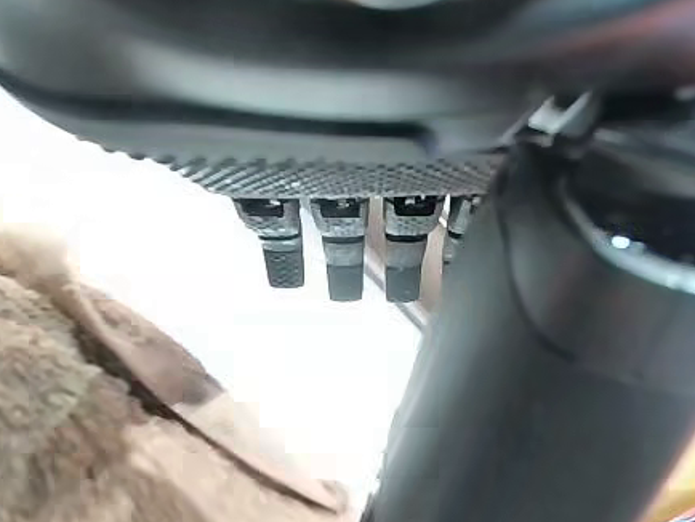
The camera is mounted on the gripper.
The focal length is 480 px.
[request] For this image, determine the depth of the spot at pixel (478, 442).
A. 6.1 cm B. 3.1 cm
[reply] A
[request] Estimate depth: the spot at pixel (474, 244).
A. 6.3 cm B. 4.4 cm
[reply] A
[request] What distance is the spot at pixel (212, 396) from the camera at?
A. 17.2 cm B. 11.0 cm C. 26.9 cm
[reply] B
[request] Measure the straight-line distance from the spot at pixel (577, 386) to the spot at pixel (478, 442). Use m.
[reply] 0.015 m
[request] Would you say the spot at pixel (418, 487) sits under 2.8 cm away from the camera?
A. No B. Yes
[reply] A
